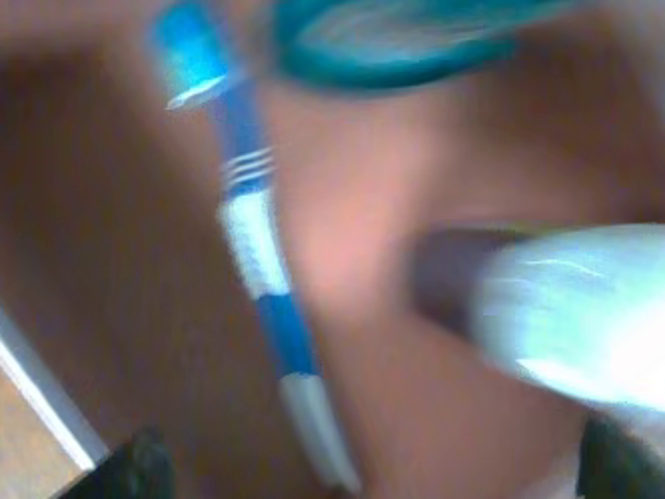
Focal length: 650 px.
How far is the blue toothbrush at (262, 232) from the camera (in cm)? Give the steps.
True span ≈ 19.4 cm
Opposite edges: (175, 4), (360, 486)
Span in the image = √((360 − 175)² + (486 − 4)²) = 516 px
Distance = focal length × true span / span in the image = 650 × 19.4 / 516 = 24.4 cm
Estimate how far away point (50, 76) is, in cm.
22.4
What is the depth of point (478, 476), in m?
0.207
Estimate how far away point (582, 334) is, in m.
0.156
